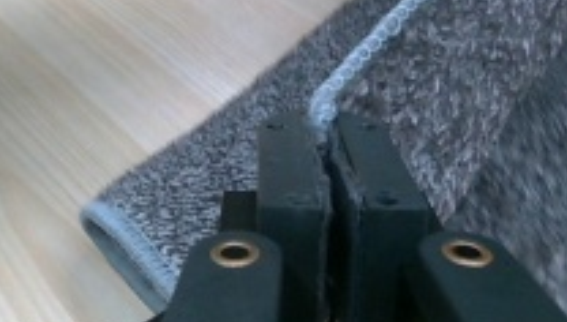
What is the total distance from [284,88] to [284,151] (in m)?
0.116

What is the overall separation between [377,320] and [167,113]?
0.138 m

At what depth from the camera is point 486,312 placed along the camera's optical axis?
2.47 inches

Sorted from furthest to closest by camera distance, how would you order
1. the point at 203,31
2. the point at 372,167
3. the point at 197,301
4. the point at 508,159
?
the point at 203,31
the point at 508,159
the point at 372,167
the point at 197,301

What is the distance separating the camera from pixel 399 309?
0.263 ft

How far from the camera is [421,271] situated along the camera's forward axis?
0.235 feet

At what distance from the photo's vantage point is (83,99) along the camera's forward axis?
8.12 inches

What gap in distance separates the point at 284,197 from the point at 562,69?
0.570ft

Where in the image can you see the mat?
(562, 39)

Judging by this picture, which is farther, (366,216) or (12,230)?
(12,230)

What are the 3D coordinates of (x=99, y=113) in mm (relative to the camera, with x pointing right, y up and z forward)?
(-64, 17, 203)

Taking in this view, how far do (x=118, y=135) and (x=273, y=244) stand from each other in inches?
5.35

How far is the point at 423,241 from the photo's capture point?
0.248 ft

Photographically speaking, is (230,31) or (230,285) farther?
(230,31)

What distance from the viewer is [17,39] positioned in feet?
0.734

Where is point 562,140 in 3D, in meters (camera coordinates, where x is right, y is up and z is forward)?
(0.092, 0.007, 0.198)

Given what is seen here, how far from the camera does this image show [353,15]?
9.17 inches

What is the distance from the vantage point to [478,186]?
0.187m
